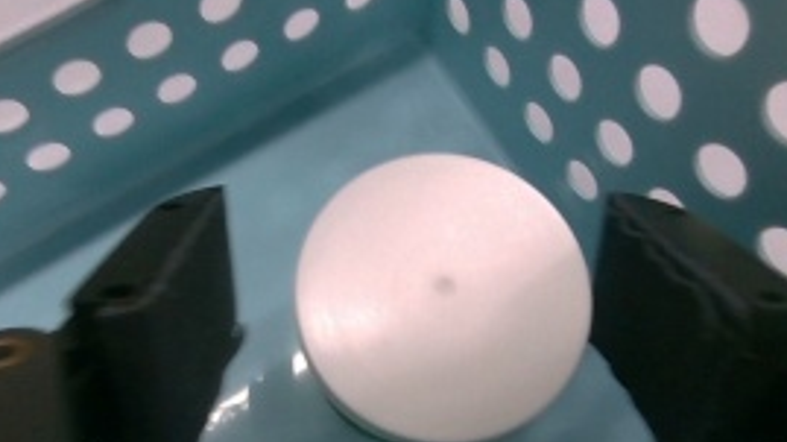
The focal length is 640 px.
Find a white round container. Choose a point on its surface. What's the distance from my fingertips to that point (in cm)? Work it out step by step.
Where the fingertips would meet: pixel (399, 268), depth ≈ 10.8 cm
White round container: pixel (443, 297), depth ≈ 8.4 cm
Ahead = object depth − fingertip depth = 8.4 − 10.8 = -2.4 cm
Right of the fingertips ≈ 0.5 cm
Down from the fingertips ≈ 0.5 cm
Distance = √(ahead² + right² + down²) = √((-2.4)² + 0.5² + 0.5²) = 2.5 cm
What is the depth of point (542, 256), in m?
0.085
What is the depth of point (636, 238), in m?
0.085
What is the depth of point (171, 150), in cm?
14.4
